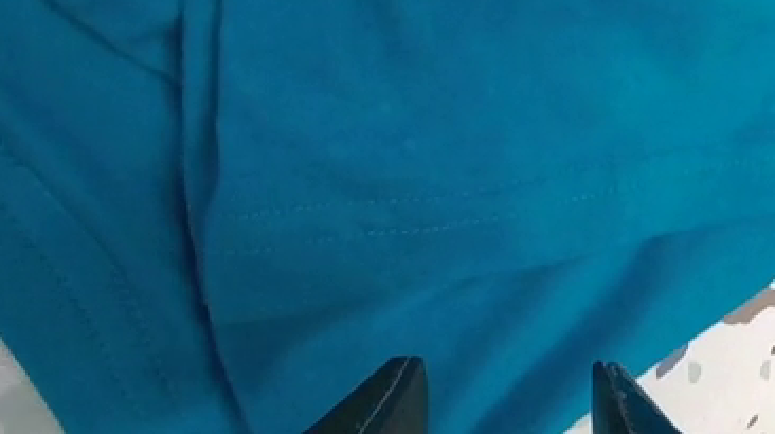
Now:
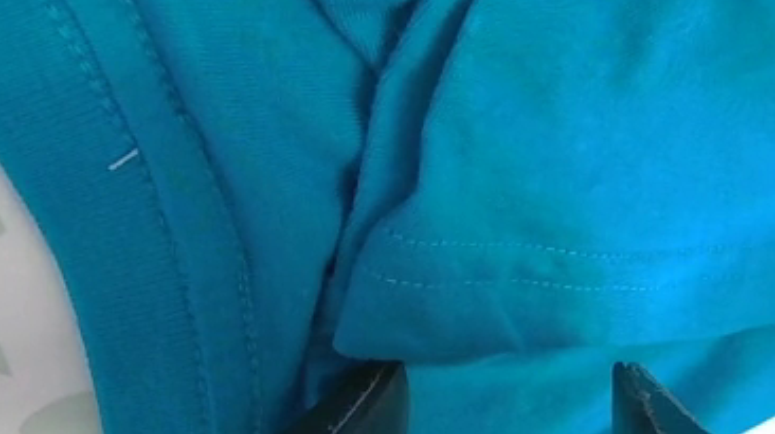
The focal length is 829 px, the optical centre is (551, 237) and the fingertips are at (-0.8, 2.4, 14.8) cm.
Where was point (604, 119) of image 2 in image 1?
[398, 82]
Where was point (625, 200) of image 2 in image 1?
[447, 145]
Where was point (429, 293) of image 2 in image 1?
[271, 255]
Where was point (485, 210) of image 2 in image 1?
[298, 179]
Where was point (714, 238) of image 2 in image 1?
[567, 161]
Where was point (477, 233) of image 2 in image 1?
[299, 199]
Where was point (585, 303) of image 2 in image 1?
[442, 241]
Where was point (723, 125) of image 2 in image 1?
[528, 60]
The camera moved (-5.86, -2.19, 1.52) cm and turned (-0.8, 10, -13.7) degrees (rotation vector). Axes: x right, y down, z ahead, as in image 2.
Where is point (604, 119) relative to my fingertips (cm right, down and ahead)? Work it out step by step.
In image 1: (398, 82)
Lens distortion: small
Without the rotation = (398, 82) rotated by (0.8, -10, 13.7) degrees = (288, 12)
Shift in x = 288 - 604 = -316 px
Pixels from centre = 288 - 551 = -263 px
Depth = (focal length * move right - pixels from centre * move ahead) / shift = (829 * (-5.86) - (-263) * 1.52) / (-316) = (-4857.94 - (-399.76)) / (-316) = -4458.18 / (-316) = 14.1 cm
Right of the camera = (x - centre x) * depth / focal length = (604 - 551) * 14.1 / 829 = 0.9 cm
Down from the camera = (y - centre y) * depth / focal length = (119 - 237) * 14.1 / 829 = -2.0 cm
Offset = (right, down, depth) - fingertips = (0.9, -2.0, 14.1) - (-0.8, 2.4, 14.8) = (1.7, -4.4, -0.7) cm
If I closed now, would that point be between the fingertips? no
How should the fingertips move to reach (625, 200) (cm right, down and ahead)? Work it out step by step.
In image 1: (447, 145)
Lens distortion: small
Without the rotation = (447, 145) rotated by (0.8, -10, 13.7) degrees = (324, 89)
Shift in x = 324 - 625 = -301 px
Pixels from centre = 324 - 551 = -227 px
Depth = (focal length * move right - pixels from centre * move ahead) / shift = (829 * (-5.86) - (-227) * 1.52) / (-301) = (-4857.94 - (-345.04)) / (-301) = -4512.9 / (-301) = 15.0 cm
Right of the camera = (x - centre x) * depth / focal length = (625 - 551) * 15.0 / 829 = 1.3 cm
Down from the camera = (y - centre y) * depth / focal length = (200 - 237) * 15.0 / 829 = -0.7 cm
Offset = (right, down, depth) - fingertips = (1.3, -0.7, 15.0) - (-0.8, 2.4, 14.8) = (2.1, -3.1, 0.2) cm
If I closed now, would that point be between the fingertips? no
